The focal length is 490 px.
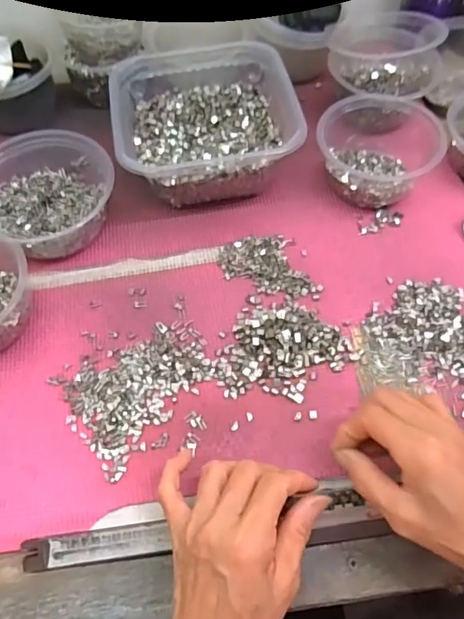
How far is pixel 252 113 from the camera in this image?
1.710 ft

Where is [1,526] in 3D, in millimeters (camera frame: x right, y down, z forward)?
(-163, 154, 351)

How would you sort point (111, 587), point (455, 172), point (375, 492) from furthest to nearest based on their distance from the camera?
point (455, 172)
point (111, 587)
point (375, 492)

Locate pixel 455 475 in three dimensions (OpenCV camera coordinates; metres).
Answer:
(0.125, 0.093, 0.277)

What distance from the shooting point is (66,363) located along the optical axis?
1.364ft

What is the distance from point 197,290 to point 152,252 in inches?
2.55

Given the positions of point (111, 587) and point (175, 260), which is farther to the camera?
point (175, 260)

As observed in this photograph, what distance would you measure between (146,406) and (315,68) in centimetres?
44.5

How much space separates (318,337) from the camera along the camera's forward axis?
41.4cm

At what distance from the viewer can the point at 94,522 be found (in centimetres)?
35.1

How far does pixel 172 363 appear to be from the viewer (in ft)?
1.348

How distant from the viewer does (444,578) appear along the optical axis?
0.334m

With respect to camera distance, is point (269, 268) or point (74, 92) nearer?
point (269, 268)

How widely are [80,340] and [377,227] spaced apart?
0.295 metres

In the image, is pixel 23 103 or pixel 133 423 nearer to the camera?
pixel 133 423

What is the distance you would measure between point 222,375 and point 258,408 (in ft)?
0.132

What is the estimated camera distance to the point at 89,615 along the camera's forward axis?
0.331 metres

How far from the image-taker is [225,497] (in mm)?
310

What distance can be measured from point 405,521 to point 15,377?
1.032 ft

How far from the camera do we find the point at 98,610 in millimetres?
333

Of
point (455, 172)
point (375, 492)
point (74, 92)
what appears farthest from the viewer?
point (74, 92)

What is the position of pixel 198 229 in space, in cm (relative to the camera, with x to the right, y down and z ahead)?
(-3.3, -8.0, 49.3)

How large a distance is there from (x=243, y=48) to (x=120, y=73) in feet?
0.432
